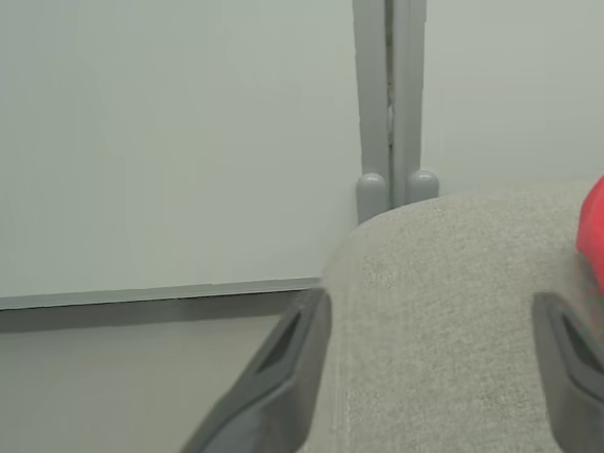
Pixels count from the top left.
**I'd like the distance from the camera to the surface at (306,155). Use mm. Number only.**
648

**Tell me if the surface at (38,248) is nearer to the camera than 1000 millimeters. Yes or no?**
yes

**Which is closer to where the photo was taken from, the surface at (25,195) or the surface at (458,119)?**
surface at (458,119)

